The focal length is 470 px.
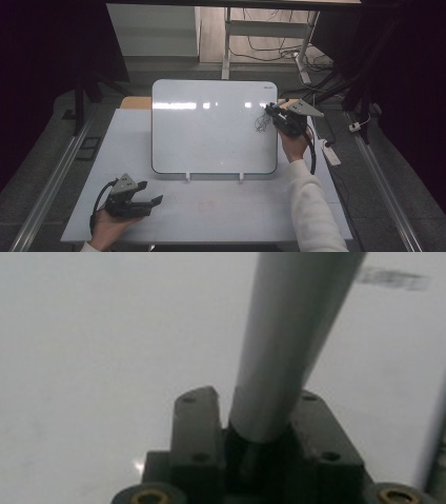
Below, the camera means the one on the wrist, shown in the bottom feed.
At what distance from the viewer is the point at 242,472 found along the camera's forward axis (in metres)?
0.093

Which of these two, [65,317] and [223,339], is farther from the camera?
[65,317]

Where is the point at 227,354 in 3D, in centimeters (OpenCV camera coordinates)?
(0.1, -0.7, 13.8)

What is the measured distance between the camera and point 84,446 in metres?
0.140

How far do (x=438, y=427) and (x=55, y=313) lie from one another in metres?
0.132

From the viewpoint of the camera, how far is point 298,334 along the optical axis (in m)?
0.062

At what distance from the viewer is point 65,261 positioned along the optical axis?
0.601ft

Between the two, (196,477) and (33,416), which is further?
(33,416)

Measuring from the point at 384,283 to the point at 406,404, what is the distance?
36 mm

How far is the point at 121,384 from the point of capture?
14.6 centimetres

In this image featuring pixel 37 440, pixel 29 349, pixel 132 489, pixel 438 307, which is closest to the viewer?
pixel 132 489

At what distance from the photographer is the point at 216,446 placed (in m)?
0.081

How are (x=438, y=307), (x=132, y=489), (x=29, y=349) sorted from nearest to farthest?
(x=132, y=489) → (x=438, y=307) → (x=29, y=349)

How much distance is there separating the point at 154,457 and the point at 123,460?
4.9cm

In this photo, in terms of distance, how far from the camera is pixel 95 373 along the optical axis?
0.497 feet

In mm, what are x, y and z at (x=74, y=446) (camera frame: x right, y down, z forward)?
(-46, 21, 141)

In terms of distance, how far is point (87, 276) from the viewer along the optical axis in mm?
175

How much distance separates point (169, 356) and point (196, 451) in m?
0.070

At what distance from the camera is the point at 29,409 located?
0.505 feet

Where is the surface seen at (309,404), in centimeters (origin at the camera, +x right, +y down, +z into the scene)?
(1.9, 0.6, 10.4)
